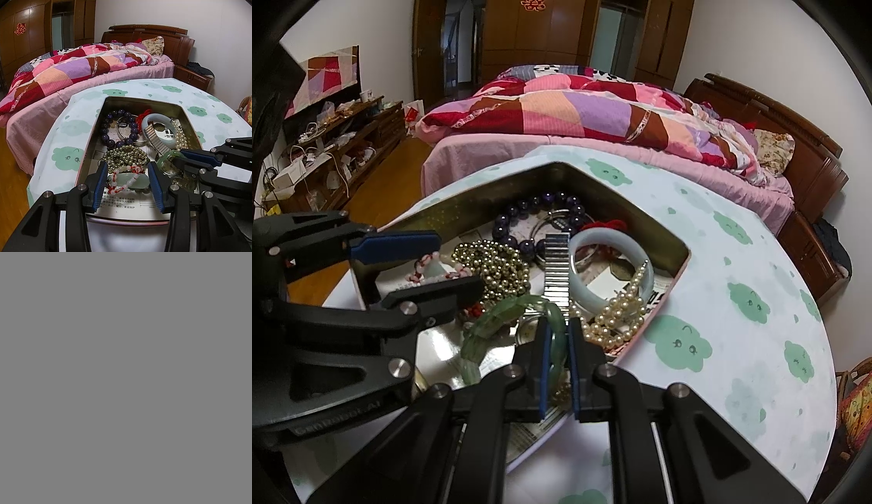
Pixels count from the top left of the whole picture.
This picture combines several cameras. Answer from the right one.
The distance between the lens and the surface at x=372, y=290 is 5.2 inches.
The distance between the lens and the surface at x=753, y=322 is 6.7 inches.
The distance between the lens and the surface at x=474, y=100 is 27.8 inches.
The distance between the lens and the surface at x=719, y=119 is 51.0 inches.
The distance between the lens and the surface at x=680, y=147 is 30.8 inches.
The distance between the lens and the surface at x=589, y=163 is 11.6 inches.
